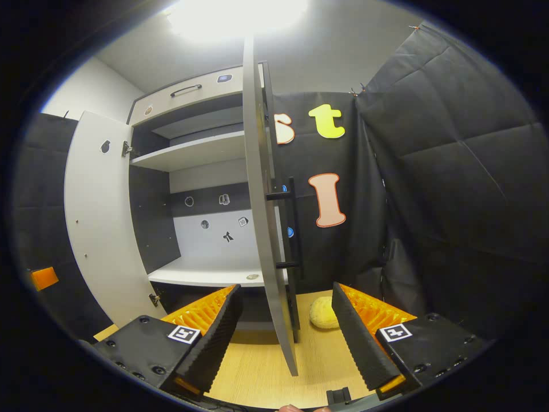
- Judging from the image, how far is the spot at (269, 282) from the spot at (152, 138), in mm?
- 728 millimeters
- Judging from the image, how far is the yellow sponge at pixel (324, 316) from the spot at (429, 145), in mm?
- 806 millimeters
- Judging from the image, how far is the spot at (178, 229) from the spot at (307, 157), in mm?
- 749 millimeters
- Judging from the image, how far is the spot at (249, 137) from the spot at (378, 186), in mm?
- 915 millimeters
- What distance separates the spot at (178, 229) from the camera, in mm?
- 672 millimeters
